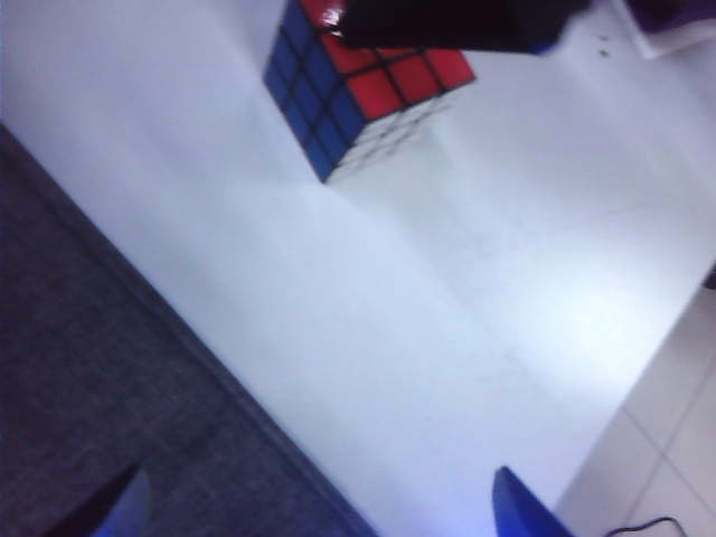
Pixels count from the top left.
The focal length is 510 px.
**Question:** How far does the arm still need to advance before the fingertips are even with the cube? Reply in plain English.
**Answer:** The cube is 0.127 meters ahead.

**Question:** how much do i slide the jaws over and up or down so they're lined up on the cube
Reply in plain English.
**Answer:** Shift 0.003 meters right and 0.042 meters up.

